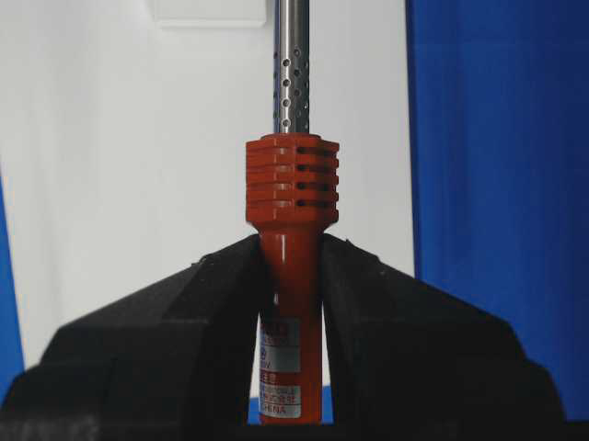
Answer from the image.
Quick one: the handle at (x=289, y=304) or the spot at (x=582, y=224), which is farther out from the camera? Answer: The spot at (x=582, y=224).
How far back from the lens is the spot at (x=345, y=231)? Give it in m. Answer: 0.348 m.
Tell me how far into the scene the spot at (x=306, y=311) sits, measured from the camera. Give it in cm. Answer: 15.0 cm.
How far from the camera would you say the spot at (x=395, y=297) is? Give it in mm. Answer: 95 mm.
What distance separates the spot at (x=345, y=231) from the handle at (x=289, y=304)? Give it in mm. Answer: 201 mm.
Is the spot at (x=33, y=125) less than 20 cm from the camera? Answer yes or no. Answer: No.
